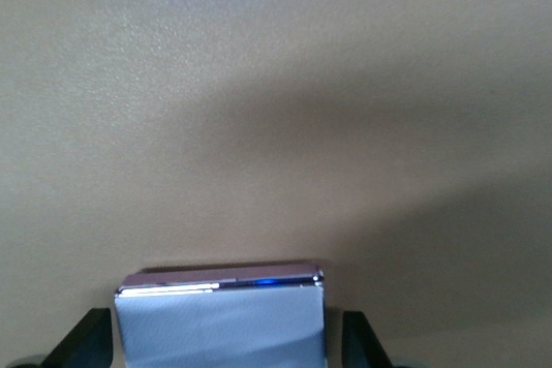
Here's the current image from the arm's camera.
**What's the distance between the gripper's fingertips and the phone?**
2.1 cm away.

